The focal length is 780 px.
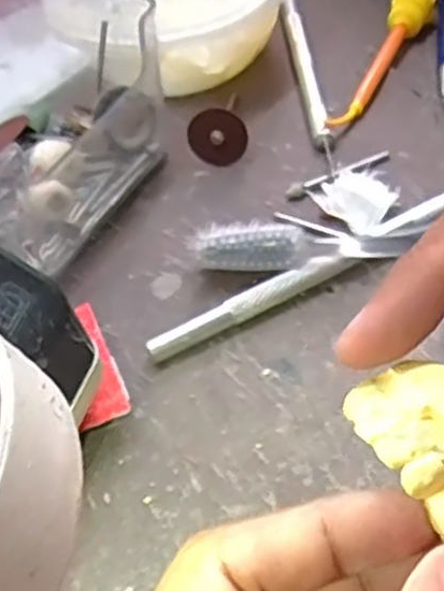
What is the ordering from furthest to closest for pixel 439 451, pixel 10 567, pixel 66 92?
pixel 66 92, pixel 439 451, pixel 10 567

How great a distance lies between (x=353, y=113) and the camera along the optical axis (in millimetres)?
311

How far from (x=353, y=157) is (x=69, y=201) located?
109mm

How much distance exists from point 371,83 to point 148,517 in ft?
0.648

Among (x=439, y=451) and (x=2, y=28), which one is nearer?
(x=439, y=451)

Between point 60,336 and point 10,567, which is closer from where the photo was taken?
point 10,567

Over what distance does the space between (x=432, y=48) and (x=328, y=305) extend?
14.5 cm

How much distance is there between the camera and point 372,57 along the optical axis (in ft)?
1.113

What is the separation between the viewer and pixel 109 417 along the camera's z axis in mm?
227

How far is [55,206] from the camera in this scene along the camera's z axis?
0.932 feet

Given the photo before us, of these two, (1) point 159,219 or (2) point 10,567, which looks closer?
(2) point 10,567

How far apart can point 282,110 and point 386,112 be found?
4.2cm

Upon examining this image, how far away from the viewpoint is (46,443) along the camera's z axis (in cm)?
9.2

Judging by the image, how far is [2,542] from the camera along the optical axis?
0.081m

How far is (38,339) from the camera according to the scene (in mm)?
195

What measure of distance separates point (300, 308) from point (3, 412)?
6.84 inches

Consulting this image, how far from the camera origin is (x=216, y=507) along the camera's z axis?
213 mm

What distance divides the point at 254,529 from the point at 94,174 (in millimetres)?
191

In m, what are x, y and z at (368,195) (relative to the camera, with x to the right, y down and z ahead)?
(0.050, -0.034, 0.271)

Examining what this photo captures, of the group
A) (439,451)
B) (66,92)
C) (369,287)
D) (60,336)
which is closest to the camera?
(439,451)

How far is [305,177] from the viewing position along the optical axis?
29.8cm

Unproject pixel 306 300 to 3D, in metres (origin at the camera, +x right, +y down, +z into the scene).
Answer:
(0.028, 0.002, 0.256)

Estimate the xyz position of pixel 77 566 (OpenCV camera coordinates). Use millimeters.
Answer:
(-39, 73, 207)
